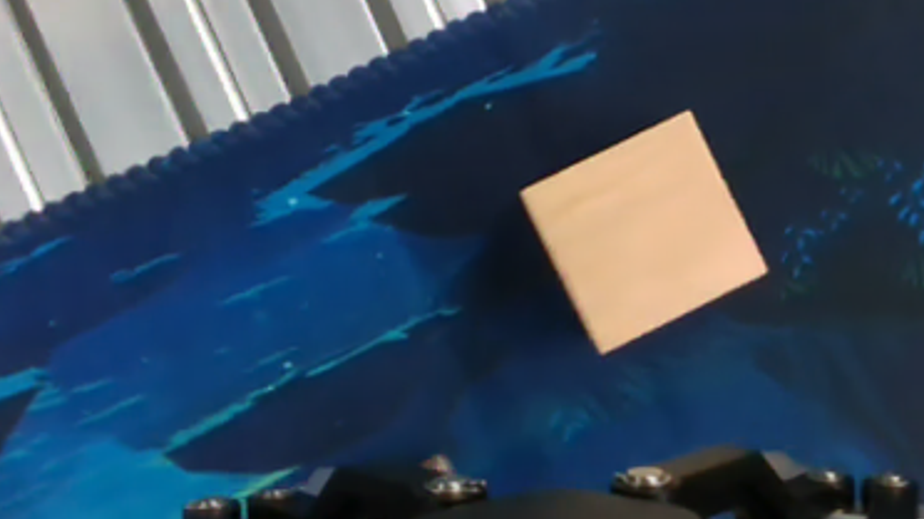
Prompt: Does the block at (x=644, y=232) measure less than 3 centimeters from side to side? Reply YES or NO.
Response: NO

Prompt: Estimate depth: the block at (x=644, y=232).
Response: 14.2 inches from the camera.

